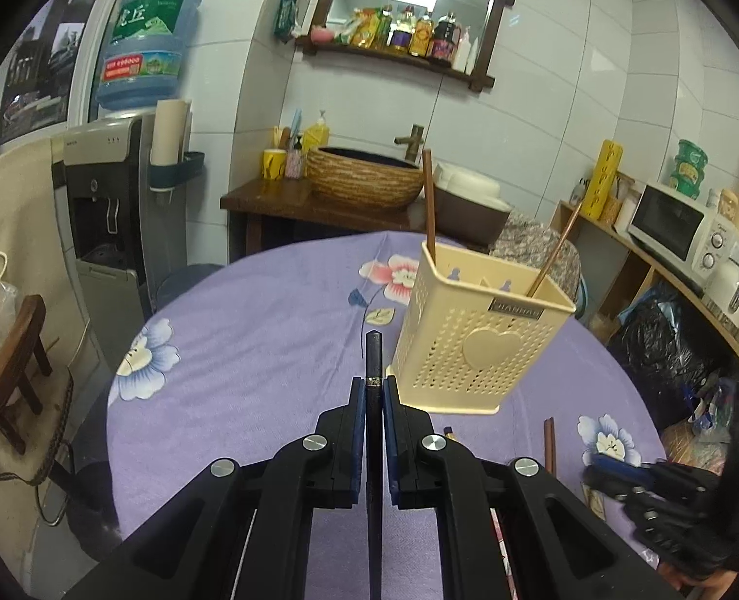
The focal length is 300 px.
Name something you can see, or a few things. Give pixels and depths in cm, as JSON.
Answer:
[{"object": "dark chopstick", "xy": [373, 357], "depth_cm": 12.5}, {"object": "caddy", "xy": [476, 343], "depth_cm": 23.6}]

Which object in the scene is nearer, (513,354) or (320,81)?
(513,354)

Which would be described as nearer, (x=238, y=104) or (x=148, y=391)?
(x=148, y=391)

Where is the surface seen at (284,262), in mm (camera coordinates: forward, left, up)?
(476, 140, 62)

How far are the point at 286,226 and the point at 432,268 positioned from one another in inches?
34.15

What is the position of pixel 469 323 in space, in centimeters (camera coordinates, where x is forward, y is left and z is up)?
(22.5, -7.8, -1.8)

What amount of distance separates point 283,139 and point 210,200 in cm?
39.9

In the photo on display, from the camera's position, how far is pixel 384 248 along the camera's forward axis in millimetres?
580

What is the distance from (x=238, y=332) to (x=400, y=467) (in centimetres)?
30.5

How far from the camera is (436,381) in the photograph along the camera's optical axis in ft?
0.882

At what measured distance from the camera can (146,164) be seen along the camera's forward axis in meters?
0.529

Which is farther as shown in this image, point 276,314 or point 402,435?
point 276,314

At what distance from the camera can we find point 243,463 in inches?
8.00

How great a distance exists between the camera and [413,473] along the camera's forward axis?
0.210ft

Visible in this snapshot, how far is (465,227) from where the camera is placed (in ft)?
2.501

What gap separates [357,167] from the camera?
2.398 feet

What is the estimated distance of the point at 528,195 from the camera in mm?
1148

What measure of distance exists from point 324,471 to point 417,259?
548 mm
